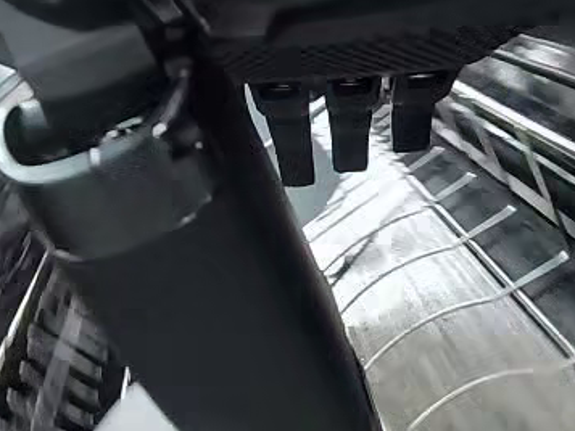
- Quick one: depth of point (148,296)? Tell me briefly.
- About 65 mm from the camera.
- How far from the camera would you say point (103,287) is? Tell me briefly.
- Looks like 63 mm.
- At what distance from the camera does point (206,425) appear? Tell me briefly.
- It's roughly 79 mm from the lens.
